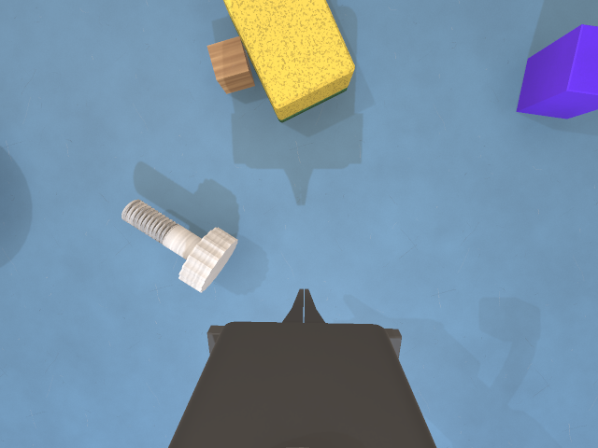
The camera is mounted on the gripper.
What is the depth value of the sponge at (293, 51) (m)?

0.174 m

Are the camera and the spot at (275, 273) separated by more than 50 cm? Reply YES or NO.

NO

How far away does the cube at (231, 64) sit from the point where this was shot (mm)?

186 mm

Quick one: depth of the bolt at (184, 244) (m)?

0.190 m

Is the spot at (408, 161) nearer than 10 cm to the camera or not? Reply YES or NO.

NO

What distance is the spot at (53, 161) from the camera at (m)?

0.220 m

